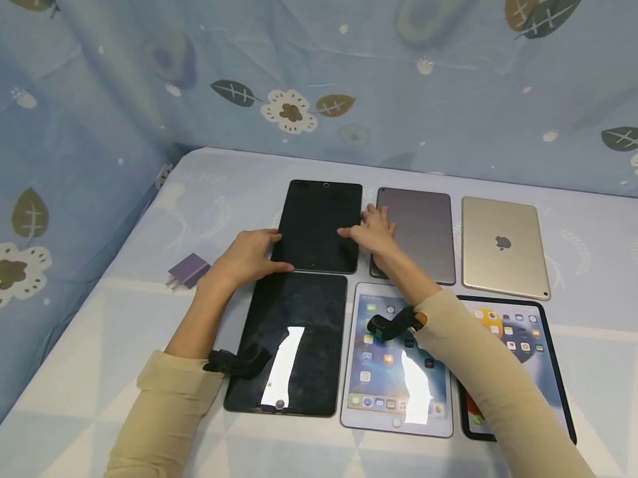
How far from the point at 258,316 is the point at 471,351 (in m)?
0.29

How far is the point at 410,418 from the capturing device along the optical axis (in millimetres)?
364

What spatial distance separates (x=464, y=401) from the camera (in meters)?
0.37

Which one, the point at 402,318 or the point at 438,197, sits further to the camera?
the point at 438,197

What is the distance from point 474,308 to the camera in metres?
0.44

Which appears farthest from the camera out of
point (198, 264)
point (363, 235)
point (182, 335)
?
point (198, 264)

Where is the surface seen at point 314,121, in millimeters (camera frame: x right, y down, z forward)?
(-7, -226, 548)

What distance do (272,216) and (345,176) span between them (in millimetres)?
167

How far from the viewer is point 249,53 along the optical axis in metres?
0.47

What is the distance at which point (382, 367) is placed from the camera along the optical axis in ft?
1.31

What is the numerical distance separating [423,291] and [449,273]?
12.6 centimetres

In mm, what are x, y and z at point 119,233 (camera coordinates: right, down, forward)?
(-327, -10, 561)

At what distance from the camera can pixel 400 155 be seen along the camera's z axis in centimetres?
57.7

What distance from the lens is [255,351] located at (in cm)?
39.7

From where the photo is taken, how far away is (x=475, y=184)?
0.58m

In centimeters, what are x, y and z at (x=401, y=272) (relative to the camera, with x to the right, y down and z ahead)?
(10.4, 4.7, 38.6)

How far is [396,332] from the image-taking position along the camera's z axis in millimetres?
387

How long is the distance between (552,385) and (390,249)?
0.28 meters

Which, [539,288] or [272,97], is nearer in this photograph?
[539,288]

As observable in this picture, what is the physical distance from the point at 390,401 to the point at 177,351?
0.26 metres

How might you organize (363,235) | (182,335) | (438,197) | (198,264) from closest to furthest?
(182,335) → (363,235) → (198,264) → (438,197)

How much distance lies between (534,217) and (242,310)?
51.8 cm
